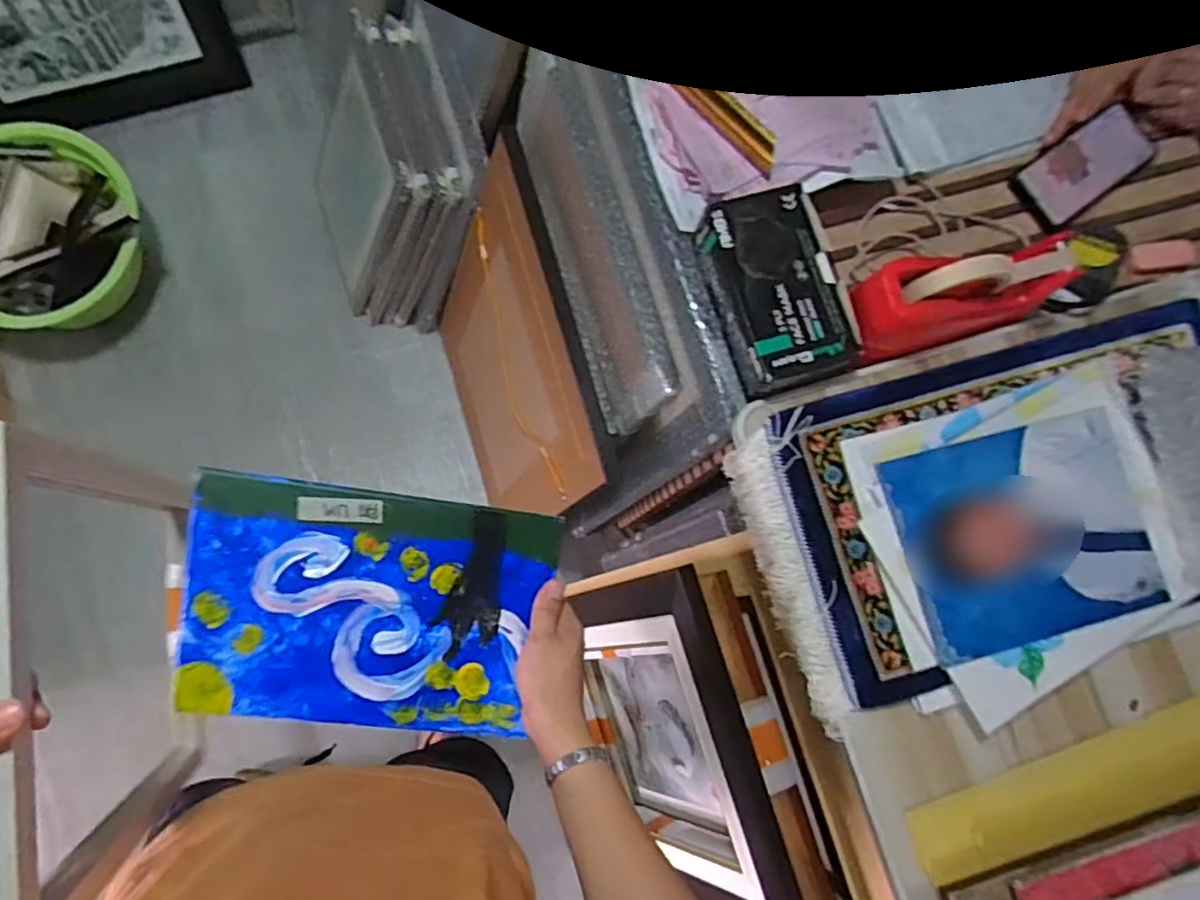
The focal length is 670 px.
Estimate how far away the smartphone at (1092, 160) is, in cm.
72.8
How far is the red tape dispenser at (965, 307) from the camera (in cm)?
64.4
